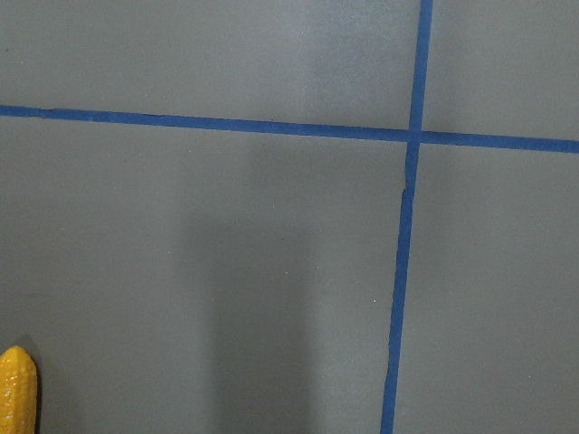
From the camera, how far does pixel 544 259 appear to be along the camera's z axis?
1.103 feet

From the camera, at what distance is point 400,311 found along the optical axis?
349 millimetres

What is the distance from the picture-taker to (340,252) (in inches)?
13.97

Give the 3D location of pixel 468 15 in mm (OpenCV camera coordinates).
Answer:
(146, -164, 343)

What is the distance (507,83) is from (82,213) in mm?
384

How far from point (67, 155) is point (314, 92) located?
0.232 metres

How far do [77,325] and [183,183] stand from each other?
0.165 metres

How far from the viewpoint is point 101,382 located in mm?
380

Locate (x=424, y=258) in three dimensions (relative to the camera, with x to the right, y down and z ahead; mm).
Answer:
(111, 35, 347)

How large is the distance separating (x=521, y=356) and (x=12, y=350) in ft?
1.428

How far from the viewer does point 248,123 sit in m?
0.363

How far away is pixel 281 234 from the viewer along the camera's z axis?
0.361 meters

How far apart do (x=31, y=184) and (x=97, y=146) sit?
74 mm

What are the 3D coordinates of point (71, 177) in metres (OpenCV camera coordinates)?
(-0.201, -0.035, 0.384)

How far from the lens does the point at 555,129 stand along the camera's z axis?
0.335m

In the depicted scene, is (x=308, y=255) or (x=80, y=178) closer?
(x=308, y=255)

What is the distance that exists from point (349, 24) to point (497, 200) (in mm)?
191

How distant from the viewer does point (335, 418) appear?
35.6cm

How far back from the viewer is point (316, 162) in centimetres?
35.7

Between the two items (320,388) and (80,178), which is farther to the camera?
(80,178)
